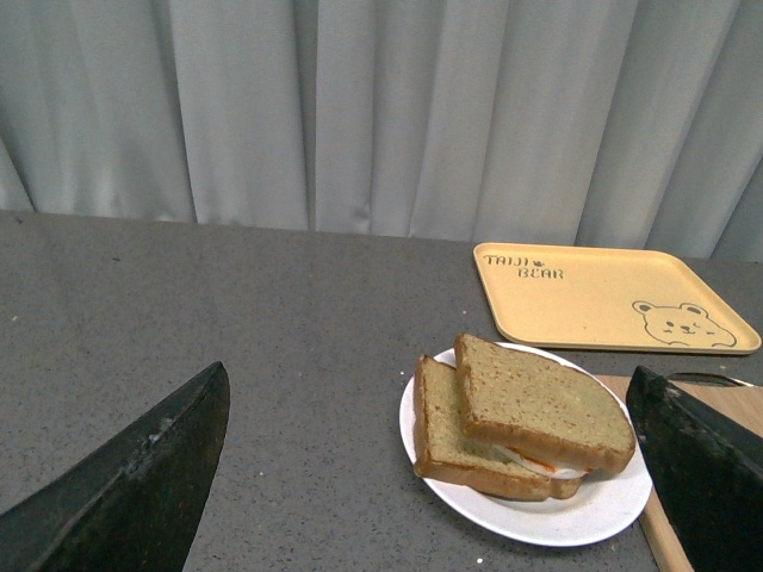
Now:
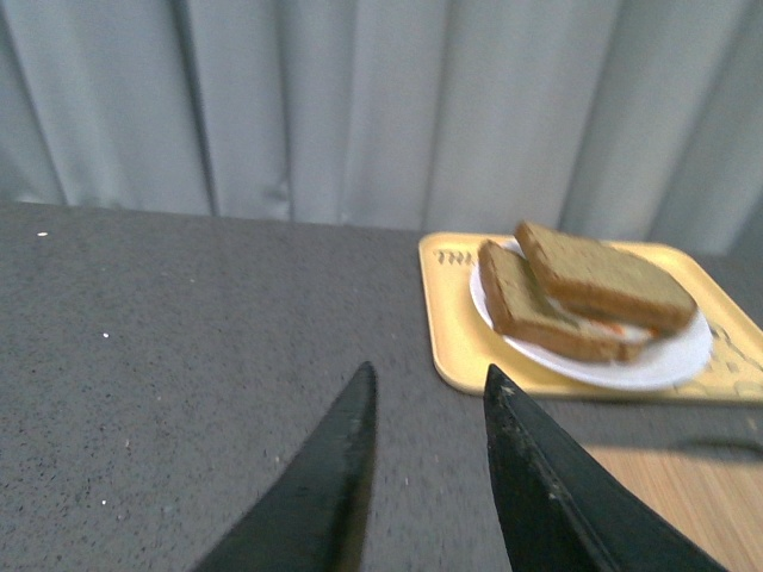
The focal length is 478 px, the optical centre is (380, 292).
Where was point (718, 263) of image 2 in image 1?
[703, 264]
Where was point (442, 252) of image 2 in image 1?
[490, 256]
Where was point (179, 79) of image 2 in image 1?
[298, 128]
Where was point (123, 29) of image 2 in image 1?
[263, 94]
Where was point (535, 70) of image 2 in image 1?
[561, 121]
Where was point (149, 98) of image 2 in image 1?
[274, 141]
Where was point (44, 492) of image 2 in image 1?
[261, 399]
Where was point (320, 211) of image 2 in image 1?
[393, 225]
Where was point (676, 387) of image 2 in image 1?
[670, 345]
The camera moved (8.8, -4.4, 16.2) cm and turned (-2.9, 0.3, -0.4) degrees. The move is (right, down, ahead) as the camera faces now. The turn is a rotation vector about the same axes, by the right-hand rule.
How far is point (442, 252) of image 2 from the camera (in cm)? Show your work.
Match in image 1: (490, 256)
Lens distortion: small
Without the rotation = (490, 256) rotated by (2.9, -0.3, 0.4) degrees = (488, 232)
Disparity in x = 488 - 442 = 46 px
Pixels from centre = 488 - 380 = 108 px
Depth = (focal length × move right - pixels from centre × move ahead) / disparity = (478 × 8.8 - 108 × 16.2) / 46 = (4206.4 - 1749.6) / 46 = 2456.8 / 46 = 53.4 cm
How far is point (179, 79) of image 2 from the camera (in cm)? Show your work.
Match in image 1: (298, 128)
Lens distortion: small
Without the rotation = (298, 128) rotated by (2.9, -0.3, 0.4) degrees = (295, 100)
Disparity in x = 295 - 179 = 116 px
Pixels from centre = 295 - 380 = -85 px
Depth = (focal length × move right - pixels from centre × move ahead) / disparity = (478 × 8.8 - (-85) × 16.2) / 116 = (4206.4 - (-1377)) / 116 = 5583.4 / 116 = 48.1 cm
